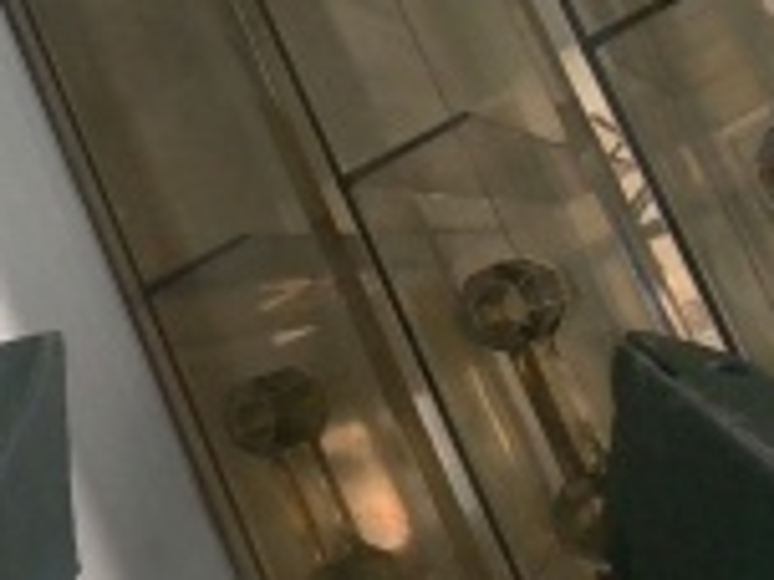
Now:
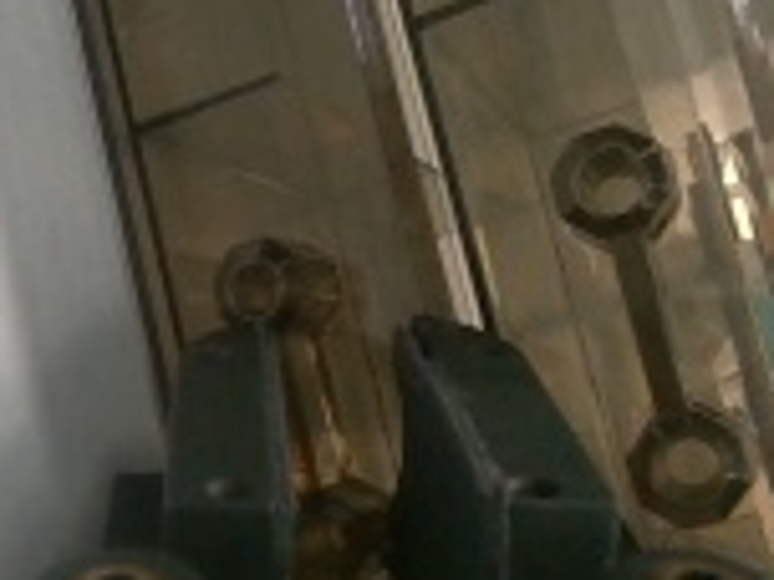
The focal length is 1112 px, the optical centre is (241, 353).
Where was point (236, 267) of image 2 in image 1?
[236, 403]
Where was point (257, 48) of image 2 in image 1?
[228, 216]
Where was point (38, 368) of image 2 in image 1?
[104, 511]
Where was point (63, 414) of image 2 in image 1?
[130, 540]
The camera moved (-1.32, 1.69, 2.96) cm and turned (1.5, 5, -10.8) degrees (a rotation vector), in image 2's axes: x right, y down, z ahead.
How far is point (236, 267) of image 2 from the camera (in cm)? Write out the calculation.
Match in image 1: (236, 403)
Lens distortion: small
With the camera's turn undone = (236, 403) rotated by (-1.5, -5, 10.8) degrees = (127, 421)
Shift in y = 421 − 267 = 154 px
Pixels from centre = 421 − 353 = 68 px
Depth = (focal length × move down − pixels from centre × move ahead) ÷ shift = (1112 × 1.69 − 68 × 2.96) ÷ 154 = (1879.28 − 201.28) ÷ 154 = 1678 ÷ 154 = 10.9 cm
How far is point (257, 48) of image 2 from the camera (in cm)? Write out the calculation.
Match in image 1: (228, 216)
Lens distortion: small
With the camera's turn undone = (228, 216) rotated by (-1.5, -5, 10.8) degrees = (155, 236)
Shift in y = 236 − 48 = 188 px
Pixels from centre = 236 − 353 = -117 px
Depth = (focal length × move down − pixels from centre × move ahead) ÷ shift = (1112 × 1.69 − (-117) × 2.96) ÷ 188 = (1879.28 − (-346.32)) ÷ 188 = 2225.6 ÷ 188 = 11.8 cm
